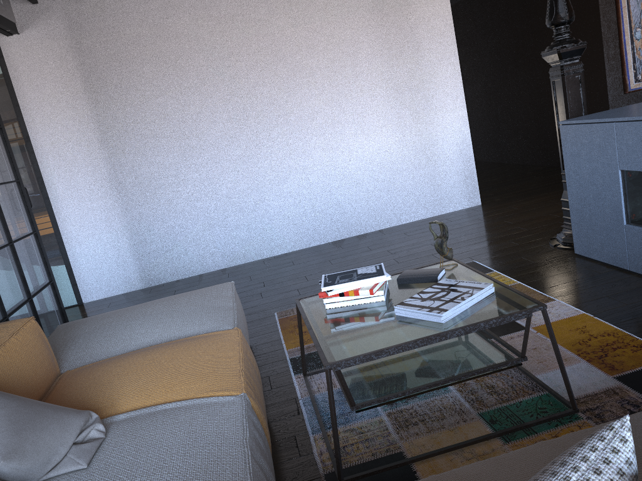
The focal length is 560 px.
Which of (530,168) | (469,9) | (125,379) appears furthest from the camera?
(469,9)

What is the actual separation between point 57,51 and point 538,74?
5269 mm

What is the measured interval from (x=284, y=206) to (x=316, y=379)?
2903 mm

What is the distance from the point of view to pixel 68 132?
4837 millimetres

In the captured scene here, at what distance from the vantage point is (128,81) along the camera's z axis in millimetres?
4847

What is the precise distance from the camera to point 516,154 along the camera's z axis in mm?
7685

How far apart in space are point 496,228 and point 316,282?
158 cm

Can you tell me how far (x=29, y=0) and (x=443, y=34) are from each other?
3.59m

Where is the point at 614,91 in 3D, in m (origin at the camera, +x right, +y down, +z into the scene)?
(2.97, -1.54, 5.62)

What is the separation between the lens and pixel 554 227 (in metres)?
4.21

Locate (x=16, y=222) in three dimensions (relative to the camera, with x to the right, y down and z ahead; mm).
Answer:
(-2027, -143, 3702)

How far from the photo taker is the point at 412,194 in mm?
5461

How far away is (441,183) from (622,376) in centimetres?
361

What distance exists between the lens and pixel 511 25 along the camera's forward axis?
7.03 meters

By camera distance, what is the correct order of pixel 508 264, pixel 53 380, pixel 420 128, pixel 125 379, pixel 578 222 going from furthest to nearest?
pixel 420 128 > pixel 508 264 > pixel 578 222 > pixel 53 380 > pixel 125 379

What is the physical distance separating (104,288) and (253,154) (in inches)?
72.8

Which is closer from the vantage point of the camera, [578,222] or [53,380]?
[53,380]

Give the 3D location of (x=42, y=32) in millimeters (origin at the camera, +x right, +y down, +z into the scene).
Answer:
(-2339, -1780, 4667)

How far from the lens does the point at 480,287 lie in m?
2.03

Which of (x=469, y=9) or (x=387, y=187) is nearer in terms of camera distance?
(x=387, y=187)

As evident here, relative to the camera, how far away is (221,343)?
222cm

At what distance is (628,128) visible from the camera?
2761mm

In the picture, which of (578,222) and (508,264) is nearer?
(578,222)
